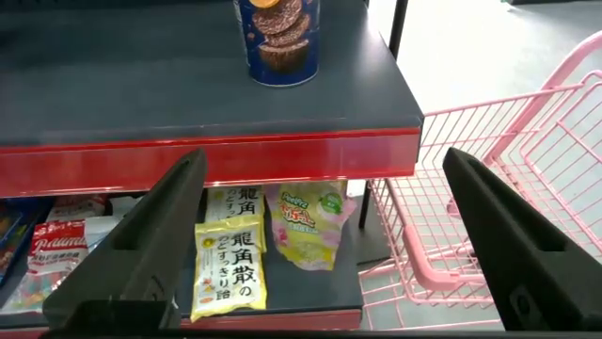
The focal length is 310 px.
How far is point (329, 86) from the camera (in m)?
0.290
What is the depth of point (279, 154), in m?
0.259
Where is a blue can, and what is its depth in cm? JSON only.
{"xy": [278, 42], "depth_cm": 25.7}
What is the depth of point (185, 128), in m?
0.249
